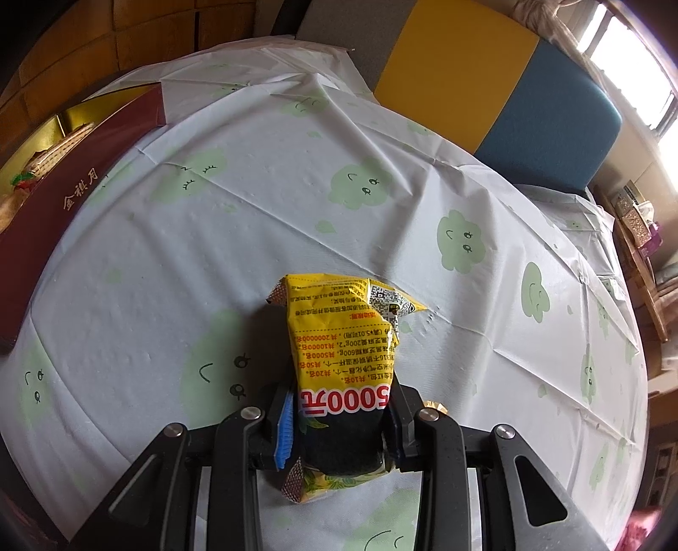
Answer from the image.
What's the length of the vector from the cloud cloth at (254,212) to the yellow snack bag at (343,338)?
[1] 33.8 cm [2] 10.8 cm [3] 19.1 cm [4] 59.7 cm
[2]
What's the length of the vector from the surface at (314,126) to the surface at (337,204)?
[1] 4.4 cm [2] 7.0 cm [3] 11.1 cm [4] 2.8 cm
[3]
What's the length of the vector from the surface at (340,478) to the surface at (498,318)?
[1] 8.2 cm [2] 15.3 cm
[2]
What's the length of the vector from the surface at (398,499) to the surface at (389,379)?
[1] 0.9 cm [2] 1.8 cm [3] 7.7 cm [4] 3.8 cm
[3]
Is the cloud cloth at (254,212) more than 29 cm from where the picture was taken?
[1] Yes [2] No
[2]
